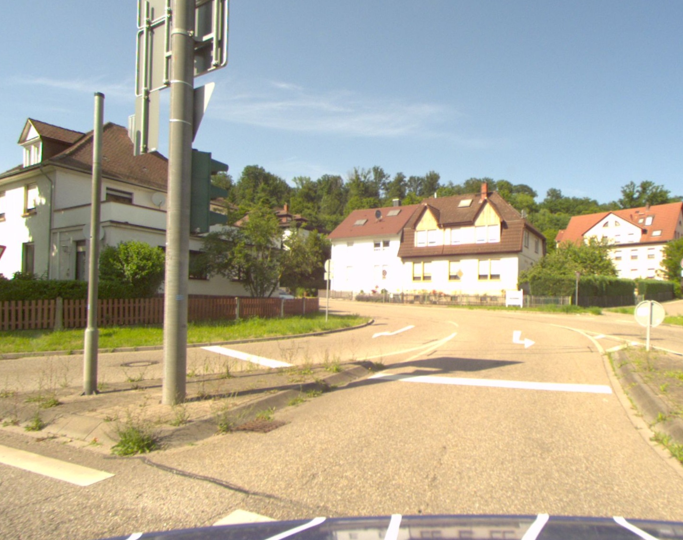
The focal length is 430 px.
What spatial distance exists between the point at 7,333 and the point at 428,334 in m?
13.8

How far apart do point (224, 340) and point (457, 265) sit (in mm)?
28636

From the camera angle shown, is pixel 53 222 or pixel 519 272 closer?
pixel 53 222

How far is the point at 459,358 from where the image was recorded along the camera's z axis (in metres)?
10.8

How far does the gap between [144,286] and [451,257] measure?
28.7 meters

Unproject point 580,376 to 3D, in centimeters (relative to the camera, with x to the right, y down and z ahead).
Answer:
(489, 215, 809)

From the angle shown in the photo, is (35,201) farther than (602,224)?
No

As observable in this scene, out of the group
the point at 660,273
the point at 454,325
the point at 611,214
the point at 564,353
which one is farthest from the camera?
the point at 611,214

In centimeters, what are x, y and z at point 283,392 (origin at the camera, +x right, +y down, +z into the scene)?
(-87, 197, 702)

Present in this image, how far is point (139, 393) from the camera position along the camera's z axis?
24.2 feet

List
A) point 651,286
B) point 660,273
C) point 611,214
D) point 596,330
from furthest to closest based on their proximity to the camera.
1. point 611,214
2. point 660,273
3. point 651,286
4. point 596,330

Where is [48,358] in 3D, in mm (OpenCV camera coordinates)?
(-7633, 2408, 12528)

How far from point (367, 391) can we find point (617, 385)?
176 inches

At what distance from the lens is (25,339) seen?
1425cm

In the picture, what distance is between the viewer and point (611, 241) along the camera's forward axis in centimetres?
6232

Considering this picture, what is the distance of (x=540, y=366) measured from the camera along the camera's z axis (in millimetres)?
9350

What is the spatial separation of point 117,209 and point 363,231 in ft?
93.3

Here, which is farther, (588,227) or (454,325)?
(588,227)

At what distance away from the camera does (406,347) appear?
43.5 ft

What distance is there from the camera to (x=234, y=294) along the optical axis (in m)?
24.9

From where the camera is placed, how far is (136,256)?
54.0 ft

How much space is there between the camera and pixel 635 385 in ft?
22.0

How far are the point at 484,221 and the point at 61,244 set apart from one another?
1194 inches
